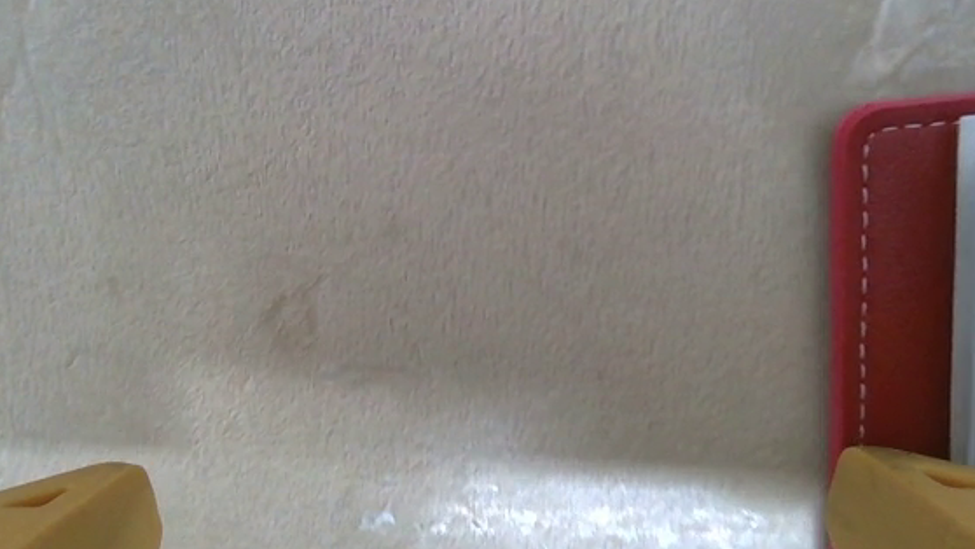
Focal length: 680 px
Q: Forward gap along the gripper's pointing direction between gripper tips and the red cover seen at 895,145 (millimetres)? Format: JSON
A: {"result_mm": 16}
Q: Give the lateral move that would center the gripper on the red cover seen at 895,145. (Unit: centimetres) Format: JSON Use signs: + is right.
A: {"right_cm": 5.3}
